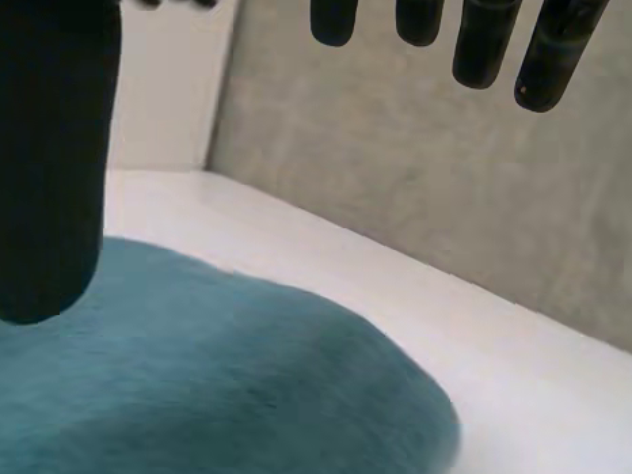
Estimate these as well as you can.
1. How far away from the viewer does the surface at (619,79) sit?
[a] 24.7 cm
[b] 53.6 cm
[b]
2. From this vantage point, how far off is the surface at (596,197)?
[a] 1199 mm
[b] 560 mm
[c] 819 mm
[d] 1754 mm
[b]
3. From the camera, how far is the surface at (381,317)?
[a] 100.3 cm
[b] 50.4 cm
[b]
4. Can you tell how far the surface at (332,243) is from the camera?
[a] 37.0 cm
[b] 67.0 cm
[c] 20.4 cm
[b]
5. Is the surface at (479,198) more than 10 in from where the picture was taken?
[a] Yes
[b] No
[a]
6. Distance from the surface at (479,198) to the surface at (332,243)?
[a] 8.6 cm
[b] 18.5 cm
[b]
